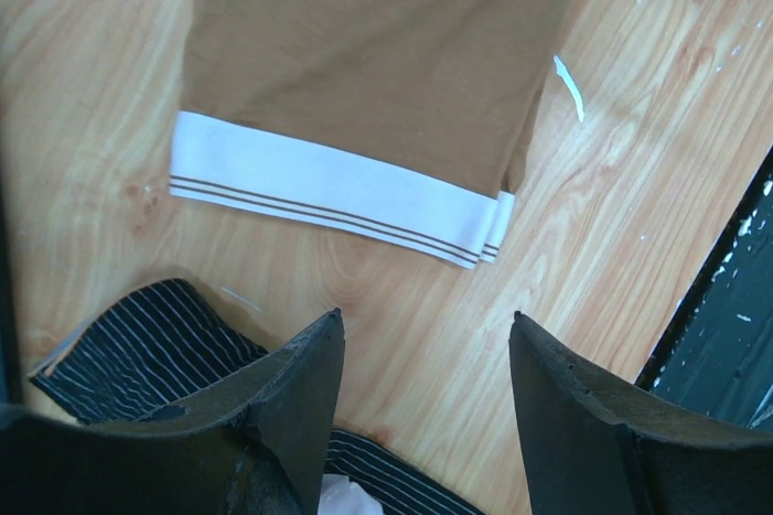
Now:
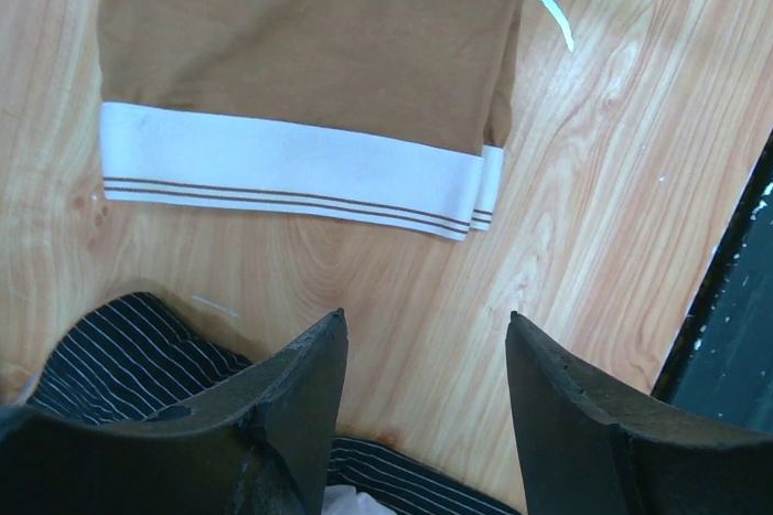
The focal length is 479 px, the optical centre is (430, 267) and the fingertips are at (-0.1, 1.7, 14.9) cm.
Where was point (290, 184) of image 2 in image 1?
[328, 201]
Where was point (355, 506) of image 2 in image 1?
[347, 492]
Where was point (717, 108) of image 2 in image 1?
[693, 185]
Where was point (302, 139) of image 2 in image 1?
[347, 165]
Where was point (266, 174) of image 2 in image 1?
[309, 190]
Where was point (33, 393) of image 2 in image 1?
[64, 358]
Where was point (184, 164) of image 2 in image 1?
[241, 173]
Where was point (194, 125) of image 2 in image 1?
[256, 140]
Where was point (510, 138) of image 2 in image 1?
[522, 187]
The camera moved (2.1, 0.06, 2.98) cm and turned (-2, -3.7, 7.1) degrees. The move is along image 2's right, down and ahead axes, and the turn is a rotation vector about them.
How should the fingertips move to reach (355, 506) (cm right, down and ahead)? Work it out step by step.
Same point in image 1: (347, 492)
Lens distortion: small
With the camera's turn undone = (347, 492) rotated by (2, 3.7, -7.1) degrees = (406, 477)
Parallax in x = 406 - 355 = 51 px
Pixels from centre = 406 - 430 = -24 px
Depth = (focal length * move right - pixels from centre * move ahead) / parallax = (479 * 2.1 - (-24) * 2.98) / 51 = (1005.9 - (-71.52)) / 51 = 1077.42 / 51 = 21.1 cm
Right of the camera = (x - centre x) * depth / focal length = (355 - 430) * 21.1 / 479 = -3.3 cm
Down from the camera = (y - centre y) * depth / focal length = (506 - 267) * 21.1 / 479 = 10.5 cm
From the fingertips = (right, down, depth) - fingertips = (-3.3, 10.5, 21.1) - (-0.1, 1.7, 14.9) = (-3.2, 8.8, 6.2) cm
Between the fingers? no
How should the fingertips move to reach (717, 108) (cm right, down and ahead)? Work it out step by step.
Same point in image 1: (693, 185)
Lens distortion: small
With the camera's turn undone = (693, 185) rotated by (2, 3.7, -7.1) degrees = (723, 129)
Parallax in y = 129 - 108 = 21 px
Pixels from centre = 129 - 267 = -138 px
Depth = (focal length * move down - pixels from centre * move ahead) / parallax = (479 * 0.06 - (-138) * 2.98) / 21 = (28.74 - (-411.24)) / 21 = 439.98 / 21 = 21.0 cm
Right of the camera = (x - centre x) * depth / focal length = (717 - 430) * 21.0 / 479 = 12.6 cm
Down from the camera = (y - centre y) * depth / focal length = (108 - 267) * 21.0 / 479 = -7.0 cm
From the fingertips = (right, down, depth) - fingertips = (12.6, -7.0, 21.0) - (-0.1, 1.7, 14.9) = (12.7, -8.7, 6.1) cm
Between the fingers? no
